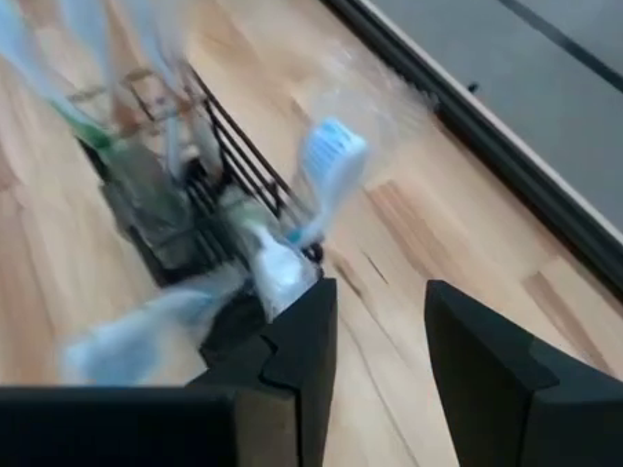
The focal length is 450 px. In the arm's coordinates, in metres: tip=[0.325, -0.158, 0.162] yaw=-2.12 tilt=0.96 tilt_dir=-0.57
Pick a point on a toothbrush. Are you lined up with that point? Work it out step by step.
Toothbrush: pixel (334, 152)
Going straight down, the gripper lands at: (350, 427)
Gap right in the image ≈ -0.012 m
Gap up in the image ≈ 0.038 m
Image right, in the arm's axes = (cos(yaw), sin(yaw)) = (cos(-2.12), sin(-2.12)) = (-0.522, -0.853)
Image up, in the arm's axes = (-sin(yaw), cos(yaw)) = (0.853, -0.522)
Move = gap right × image right + gap up × image up = -0.012 × (-0.522, -0.853) + 0.038 × (0.853, -0.522) = (0.039, -0.010) m
Target = tip + move = (0.325, -0.158) + (0.039, -0.010) = (0.364, -0.168) m
Length of the move = √(0.039² + (-0.010)²) = 0.040 m
Lined up (within 0.02 m)? 0.040 ≥ 0.02, so no
